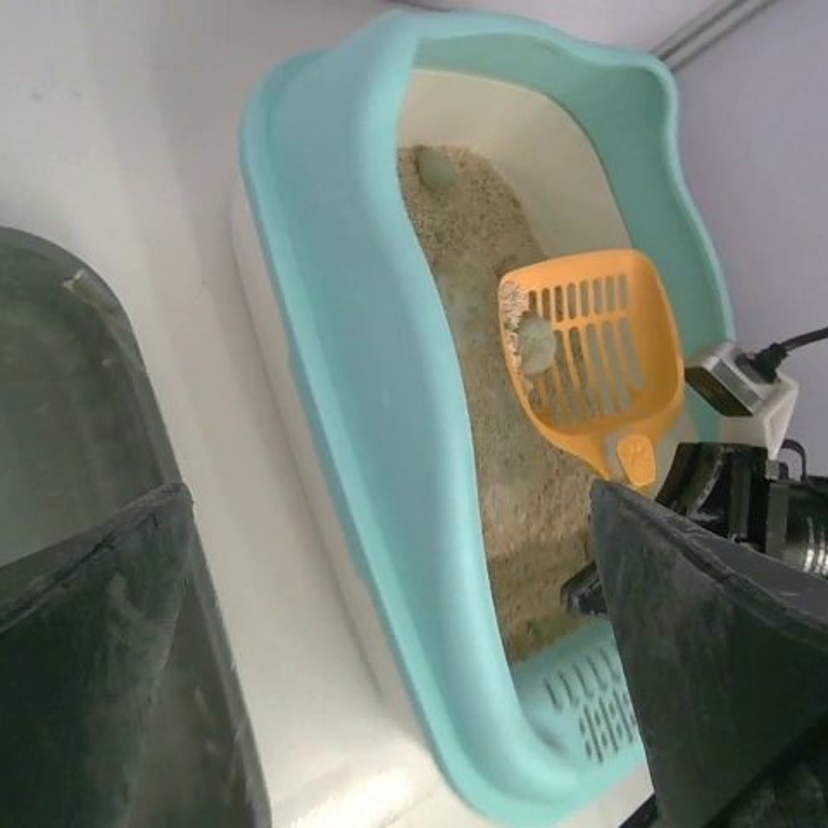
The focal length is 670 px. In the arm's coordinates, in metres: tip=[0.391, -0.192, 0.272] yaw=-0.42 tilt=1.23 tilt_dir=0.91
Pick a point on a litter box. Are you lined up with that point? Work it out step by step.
Litter box: pixel (535, 740)
Where the gripper would land if lowered straight down: (123, 565)
Offset right in the image: about 0.187 m
Offset up in the image: about -0.088 m
Image right, in the arm's axes = (cos(yaw), sin(yaw)) = (cos(-0.42), sin(-0.42)) = (0.913, -0.408)
Image up, in the arm's axes = (-sin(yaw), cos(yaw)) = (0.408, 0.913)
Move = offset right * image right + offset up * image up = 0.187 * (0.913, -0.408) + (-0.088) * (0.408, 0.913) = (0.135, -0.157) m
New position = tip + move = (0.391, -0.192) + (0.135, -0.157) = (0.526, -0.349) m
Length of the move = sqrt(0.135^2 + (-0.157)^2) = 0.207 m
Lined up (within 0.02 m)? 0.207 >= 0.02, so no
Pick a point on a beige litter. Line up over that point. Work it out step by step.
Beige litter: pixel (470, 223)
Where the gripper would land if lowered straight down: (123, 565)
Offset right in the image: about 0.239 m
Offset up in the image: about 0.283 m
Image right, in the arm's axes = (cos(yaw), sin(yaw)) = (cos(-0.42), sin(-0.42)) = (0.913, -0.408)
Image up, in the arm's axes = (-sin(yaw), cos(yaw)) = (0.408, 0.913)
Move = offset right * image right + offset up * image up = 0.239 * (0.913, -0.408) + 0.283 * (0.408, 0.913) = (0.334, 0.161) m
New position = tip + move = (0.391, -0.192) + (0.334, 0.161) = (0.725, -0.031) m
Length of the move = sqrt(0.334^2 + 0.161^2) = 0.371 m
Lined up already (within 0.02 m)? 0.371 >= 0.02, so no
